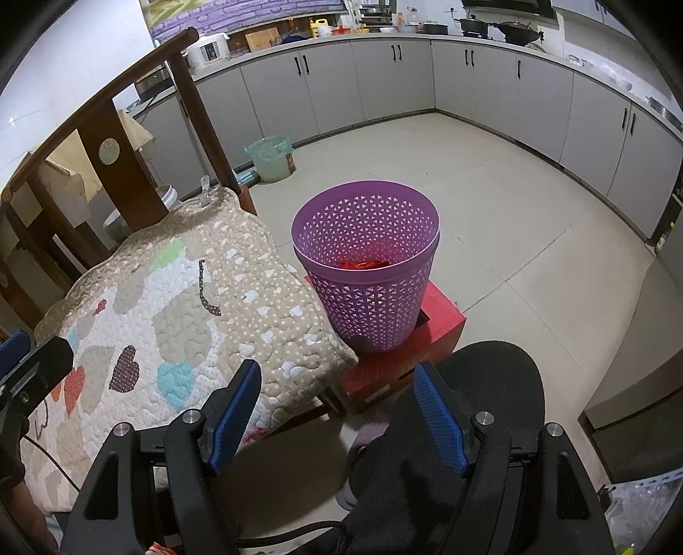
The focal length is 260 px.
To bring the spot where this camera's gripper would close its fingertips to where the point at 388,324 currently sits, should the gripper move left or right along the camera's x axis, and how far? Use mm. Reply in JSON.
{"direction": "right", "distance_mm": 78}

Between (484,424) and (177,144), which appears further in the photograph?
(177,144)

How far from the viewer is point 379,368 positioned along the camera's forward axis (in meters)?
0.47

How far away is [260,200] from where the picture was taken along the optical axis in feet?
4.02

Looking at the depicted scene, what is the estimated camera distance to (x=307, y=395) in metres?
0.24

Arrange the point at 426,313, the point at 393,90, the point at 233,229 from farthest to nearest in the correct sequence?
1. the point at 393,90
2. the point at 426,313
3. the point at 233,229

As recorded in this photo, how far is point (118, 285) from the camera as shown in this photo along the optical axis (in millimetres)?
376

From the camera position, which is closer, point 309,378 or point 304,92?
point 309,378

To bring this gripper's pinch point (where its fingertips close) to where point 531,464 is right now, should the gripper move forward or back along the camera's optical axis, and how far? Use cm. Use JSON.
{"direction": "back", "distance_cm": 7.2}

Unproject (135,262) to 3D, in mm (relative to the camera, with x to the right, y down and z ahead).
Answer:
(-399, -64, 406)

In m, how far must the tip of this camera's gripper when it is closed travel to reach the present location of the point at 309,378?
0.12

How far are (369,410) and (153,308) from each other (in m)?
0.51

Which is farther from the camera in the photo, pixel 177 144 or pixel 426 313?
pixel 177 144

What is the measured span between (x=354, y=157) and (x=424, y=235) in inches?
46.14

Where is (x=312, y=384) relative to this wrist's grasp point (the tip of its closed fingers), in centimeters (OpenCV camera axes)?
(-2.4, 4.9, 11.1)

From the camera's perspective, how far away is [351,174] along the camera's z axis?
1.23 meters

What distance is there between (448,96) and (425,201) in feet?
6.63

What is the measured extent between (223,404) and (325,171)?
4.564ft

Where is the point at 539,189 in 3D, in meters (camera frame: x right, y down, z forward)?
(1.055, -0.552, 0.980)

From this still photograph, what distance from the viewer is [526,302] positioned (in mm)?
668

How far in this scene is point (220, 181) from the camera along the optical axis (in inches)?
16.73

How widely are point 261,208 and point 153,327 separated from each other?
1.01 metres

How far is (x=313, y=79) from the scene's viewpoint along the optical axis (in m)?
1.24

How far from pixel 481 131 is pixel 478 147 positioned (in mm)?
369

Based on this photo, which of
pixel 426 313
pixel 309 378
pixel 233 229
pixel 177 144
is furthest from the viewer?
pixel 177 144

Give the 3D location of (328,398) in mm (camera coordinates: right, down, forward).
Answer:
(-20, 236, 567)

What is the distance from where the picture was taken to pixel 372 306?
1.133ft
